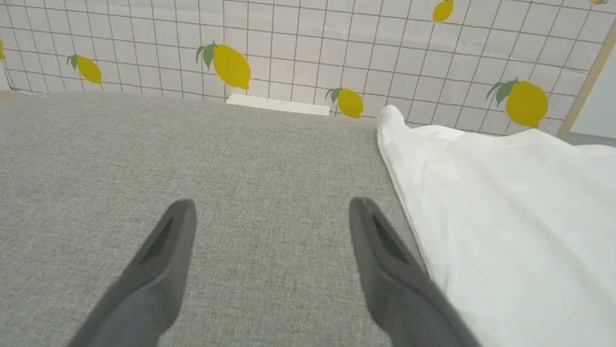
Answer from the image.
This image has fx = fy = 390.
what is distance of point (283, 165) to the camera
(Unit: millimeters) around 262 mm
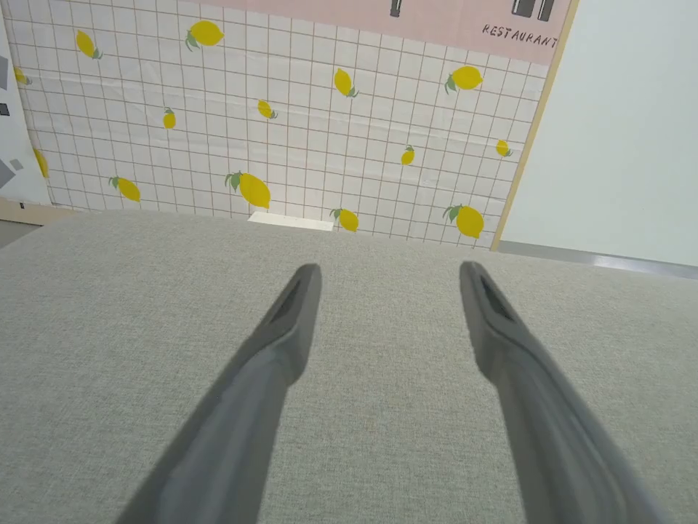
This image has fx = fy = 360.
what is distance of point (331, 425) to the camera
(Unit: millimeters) around 229 mm
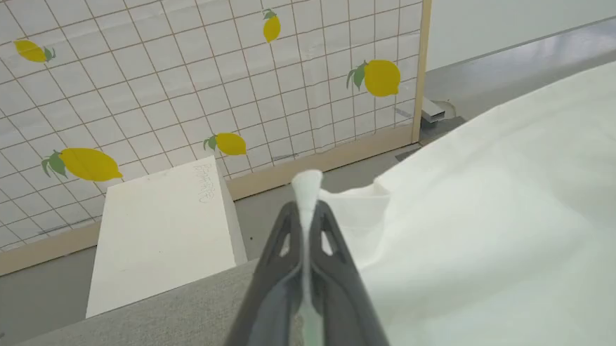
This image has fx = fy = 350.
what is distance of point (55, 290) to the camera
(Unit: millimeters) around 675 mm
